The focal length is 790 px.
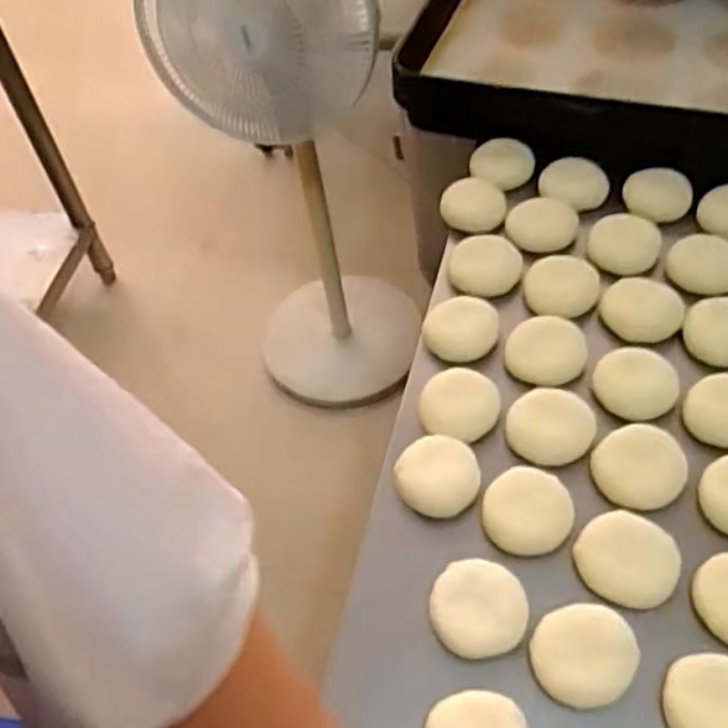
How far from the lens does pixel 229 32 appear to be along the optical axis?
3.754 feet

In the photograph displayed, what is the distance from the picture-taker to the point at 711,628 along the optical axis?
21.25 inches

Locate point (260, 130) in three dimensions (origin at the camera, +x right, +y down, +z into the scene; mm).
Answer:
(-155, -351, 1206)

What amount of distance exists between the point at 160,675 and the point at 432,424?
15.06 inches

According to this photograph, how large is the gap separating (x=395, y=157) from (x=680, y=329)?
48.57 inches

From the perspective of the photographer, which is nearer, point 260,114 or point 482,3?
point 482,3

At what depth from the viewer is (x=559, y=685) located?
513mm

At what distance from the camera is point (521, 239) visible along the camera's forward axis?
802 millimetres

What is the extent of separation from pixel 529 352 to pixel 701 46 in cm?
47.9

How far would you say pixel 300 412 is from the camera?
1.73 m

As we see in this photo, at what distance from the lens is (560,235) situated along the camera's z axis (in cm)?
79.8

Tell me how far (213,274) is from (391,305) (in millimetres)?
580

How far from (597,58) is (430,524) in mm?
570

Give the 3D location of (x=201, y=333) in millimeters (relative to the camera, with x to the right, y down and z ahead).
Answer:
(-401, -74, 1962)

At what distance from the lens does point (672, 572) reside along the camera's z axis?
539 millimetres

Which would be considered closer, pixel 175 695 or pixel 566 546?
pixel 175 695

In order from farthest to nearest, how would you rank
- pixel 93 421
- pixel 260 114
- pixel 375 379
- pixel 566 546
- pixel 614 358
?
pixel 375 379 > pixel 260 114 > pixel 614 358 > pixel 566 546 > pixel 93 421

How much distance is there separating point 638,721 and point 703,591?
0.10 metres

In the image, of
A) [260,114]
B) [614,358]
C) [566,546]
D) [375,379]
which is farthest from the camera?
[375,379]

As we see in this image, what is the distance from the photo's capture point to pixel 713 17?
3.102 ft

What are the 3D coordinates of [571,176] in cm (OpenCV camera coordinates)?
(21.7, -19.6, 82.7)

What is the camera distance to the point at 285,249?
185.0 centimetres

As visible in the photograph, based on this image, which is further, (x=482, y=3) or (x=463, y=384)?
(x=482, y=3)
